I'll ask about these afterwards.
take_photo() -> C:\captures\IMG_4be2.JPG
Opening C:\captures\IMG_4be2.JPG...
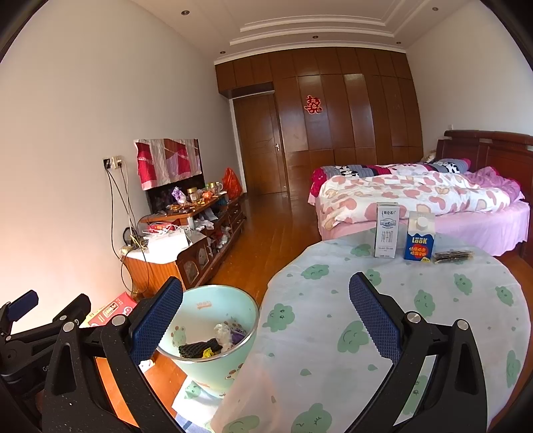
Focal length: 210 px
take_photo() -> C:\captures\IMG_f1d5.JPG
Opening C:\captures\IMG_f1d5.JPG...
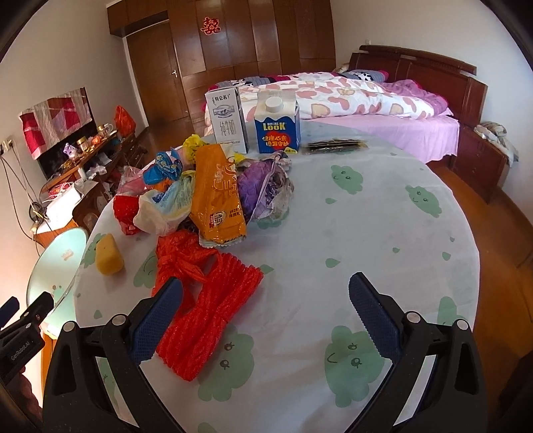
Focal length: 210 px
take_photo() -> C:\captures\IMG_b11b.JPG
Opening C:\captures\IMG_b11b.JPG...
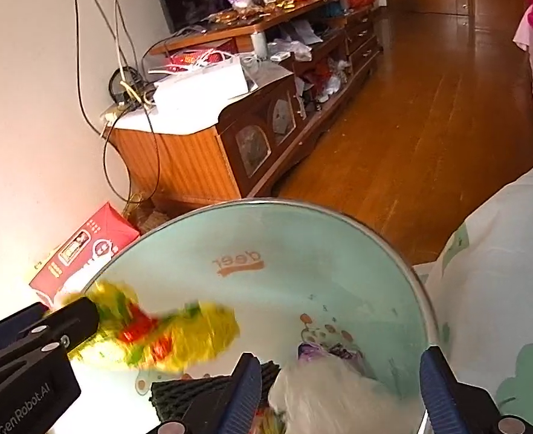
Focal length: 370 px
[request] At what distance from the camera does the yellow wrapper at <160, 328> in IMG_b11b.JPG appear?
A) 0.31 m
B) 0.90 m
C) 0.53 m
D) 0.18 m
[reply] D)
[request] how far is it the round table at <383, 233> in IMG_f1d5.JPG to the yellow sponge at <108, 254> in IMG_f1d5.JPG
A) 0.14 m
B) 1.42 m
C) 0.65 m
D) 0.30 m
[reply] D)
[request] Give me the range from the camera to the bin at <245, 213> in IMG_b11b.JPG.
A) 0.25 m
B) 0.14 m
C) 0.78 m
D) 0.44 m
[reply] A)
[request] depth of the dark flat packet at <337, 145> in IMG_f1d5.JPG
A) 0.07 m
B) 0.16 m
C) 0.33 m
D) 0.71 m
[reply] C)
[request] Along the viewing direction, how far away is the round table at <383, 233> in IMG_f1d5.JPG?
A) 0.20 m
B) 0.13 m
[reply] A)
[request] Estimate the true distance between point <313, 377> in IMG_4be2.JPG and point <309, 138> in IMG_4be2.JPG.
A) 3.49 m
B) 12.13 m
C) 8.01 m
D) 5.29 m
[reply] A)
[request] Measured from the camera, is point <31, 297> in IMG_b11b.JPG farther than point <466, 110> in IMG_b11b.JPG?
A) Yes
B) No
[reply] B)
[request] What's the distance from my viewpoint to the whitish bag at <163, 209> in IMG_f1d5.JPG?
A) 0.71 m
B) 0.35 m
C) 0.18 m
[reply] C)
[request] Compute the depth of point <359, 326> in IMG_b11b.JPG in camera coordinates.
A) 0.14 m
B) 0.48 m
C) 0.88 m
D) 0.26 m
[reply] D)
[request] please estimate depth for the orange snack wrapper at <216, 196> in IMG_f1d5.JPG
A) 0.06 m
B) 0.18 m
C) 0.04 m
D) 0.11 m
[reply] B)
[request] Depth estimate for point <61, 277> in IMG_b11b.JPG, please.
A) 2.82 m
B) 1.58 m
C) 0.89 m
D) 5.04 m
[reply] C)
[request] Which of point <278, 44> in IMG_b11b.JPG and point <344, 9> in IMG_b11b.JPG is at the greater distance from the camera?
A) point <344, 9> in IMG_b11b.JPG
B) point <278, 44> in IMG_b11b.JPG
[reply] A)
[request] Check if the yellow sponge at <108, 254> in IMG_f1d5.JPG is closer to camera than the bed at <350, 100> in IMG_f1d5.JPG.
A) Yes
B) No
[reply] A)
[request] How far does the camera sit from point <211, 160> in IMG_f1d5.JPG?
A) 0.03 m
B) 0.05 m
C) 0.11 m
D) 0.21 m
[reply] D)
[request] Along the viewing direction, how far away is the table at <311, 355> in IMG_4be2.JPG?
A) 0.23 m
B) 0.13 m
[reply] A)
